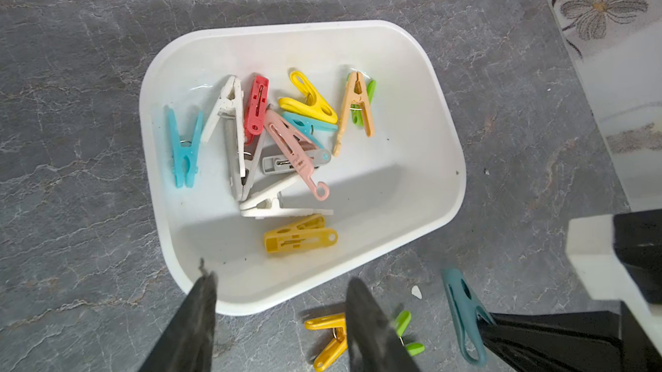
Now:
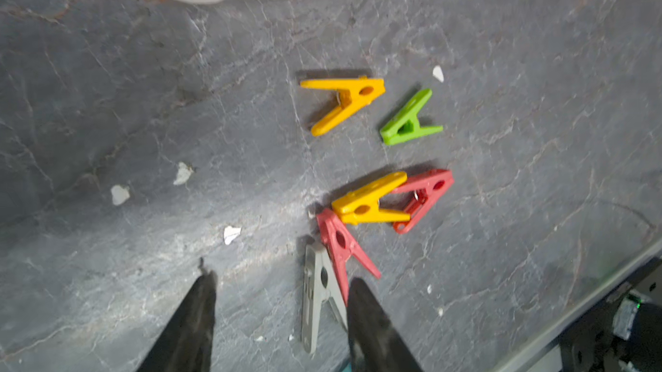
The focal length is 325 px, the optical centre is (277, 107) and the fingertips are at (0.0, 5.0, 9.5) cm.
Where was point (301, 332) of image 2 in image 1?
out of view
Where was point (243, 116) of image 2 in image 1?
[260, 359]
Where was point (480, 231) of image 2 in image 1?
out of view
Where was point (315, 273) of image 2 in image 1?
out of view
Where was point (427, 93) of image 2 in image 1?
[408, 314]
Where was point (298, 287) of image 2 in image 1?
out of view
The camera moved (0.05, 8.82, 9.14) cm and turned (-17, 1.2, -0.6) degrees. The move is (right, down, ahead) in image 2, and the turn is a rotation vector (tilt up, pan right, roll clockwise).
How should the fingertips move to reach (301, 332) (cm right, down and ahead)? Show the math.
Match in image 1: out of view, so can't triangulate
Depth by eye ≈ 19.0 cm
Right of the camera ≈ 1.4 cm
Down from the camera ≈ 12.4 cm
Offset = (right, down, depth) - fingertips = (1.4, 12.4, 19.0) - (0.0, 5.0, 9.5) = (1.4, 7.4, 9.5) cm
Between the fingers? no
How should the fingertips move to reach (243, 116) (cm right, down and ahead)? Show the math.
Match in image 1: (260, 359)
Lens distortion: small, but non-square pixels can throw off triangulation
Depth by eye ≈ 17.7 cm
Right of the camera = (x - centre x) × depth / focal length = (243 - 277) × 17.7 / 325 = -1.9 cm
Down from the camera = (y - centre y) × depth / focal length = (116 - 107) × 17.7 / 325 = 0.5 cm
Offset = (right, down, depth) - fingertips = (-1.9, 0.5, 17.7) - (0.0, 5.0, 9.5) = (-1.9, -4.5, 8.2) cm
Between the fingers? no
